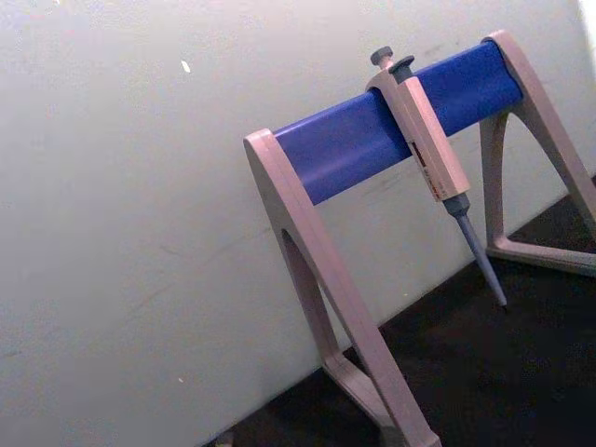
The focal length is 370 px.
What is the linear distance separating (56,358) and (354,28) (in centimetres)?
43.9

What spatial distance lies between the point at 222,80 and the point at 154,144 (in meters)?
0.09

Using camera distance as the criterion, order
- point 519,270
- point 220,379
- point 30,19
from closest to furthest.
point 30,19 → point 519,270 → point 220,379

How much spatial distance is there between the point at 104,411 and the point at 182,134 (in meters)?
0.30

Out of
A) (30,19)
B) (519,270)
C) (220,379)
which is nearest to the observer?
(30,19)

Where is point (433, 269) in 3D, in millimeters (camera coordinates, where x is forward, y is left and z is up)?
(455, -166, -64)

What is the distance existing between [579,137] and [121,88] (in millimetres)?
555

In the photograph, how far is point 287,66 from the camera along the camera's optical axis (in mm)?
356

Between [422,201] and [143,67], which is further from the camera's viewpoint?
[422,201]

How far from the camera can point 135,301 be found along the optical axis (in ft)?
1.20

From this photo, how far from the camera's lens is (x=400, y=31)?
383mm

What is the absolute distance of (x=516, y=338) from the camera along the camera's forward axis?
27.2 centimetres

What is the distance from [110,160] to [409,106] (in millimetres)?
259

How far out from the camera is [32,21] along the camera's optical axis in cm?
28.5

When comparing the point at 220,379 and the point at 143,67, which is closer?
the point at 143,67

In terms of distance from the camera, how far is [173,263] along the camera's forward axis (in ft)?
1.20

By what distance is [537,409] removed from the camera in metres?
0.21

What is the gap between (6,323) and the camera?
33.2cm

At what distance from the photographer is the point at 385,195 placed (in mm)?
417

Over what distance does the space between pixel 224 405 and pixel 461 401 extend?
0.906ft

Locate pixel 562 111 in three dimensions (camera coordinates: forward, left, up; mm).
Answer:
(469, -339, 138)

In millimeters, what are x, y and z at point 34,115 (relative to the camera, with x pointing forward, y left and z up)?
(300, 219, 85)
